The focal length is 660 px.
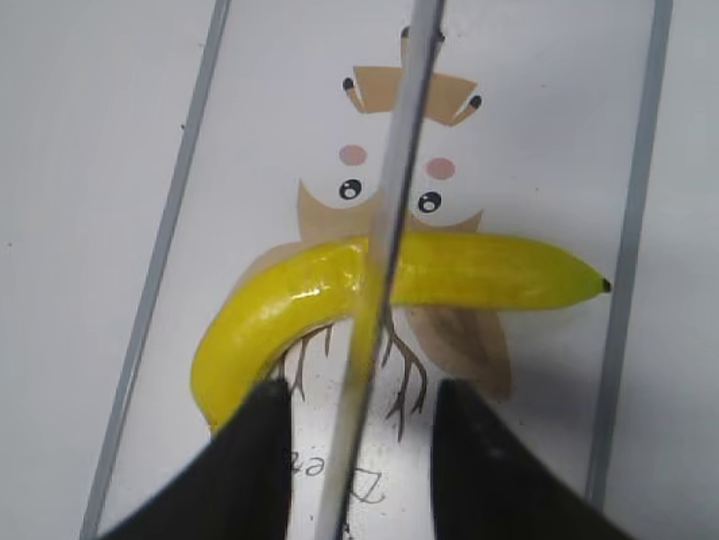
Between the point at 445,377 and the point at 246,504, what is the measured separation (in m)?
0.227

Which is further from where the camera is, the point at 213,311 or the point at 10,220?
the point at 10,220

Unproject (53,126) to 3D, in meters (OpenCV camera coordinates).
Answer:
(-0.159, -0.074, 0.341)

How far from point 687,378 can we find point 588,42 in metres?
0.155

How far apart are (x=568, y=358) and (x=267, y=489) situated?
225mm

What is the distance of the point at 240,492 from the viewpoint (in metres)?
0.081

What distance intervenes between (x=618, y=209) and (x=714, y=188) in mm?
41

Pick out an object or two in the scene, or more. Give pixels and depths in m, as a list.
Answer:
- blade [401,153]: 0.311 m

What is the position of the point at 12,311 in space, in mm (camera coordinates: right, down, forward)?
(-175, 21, 336)

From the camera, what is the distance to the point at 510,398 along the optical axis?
29.5cm

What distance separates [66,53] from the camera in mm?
344

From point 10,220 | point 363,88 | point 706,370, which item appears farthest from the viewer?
point 10,220

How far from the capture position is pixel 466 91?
31.0cm

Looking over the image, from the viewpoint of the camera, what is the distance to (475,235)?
0.284m

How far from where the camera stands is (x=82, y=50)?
343 mm

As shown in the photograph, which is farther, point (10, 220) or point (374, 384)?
point (10, 220)

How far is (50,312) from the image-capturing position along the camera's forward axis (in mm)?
333

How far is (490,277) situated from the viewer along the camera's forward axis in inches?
10.68
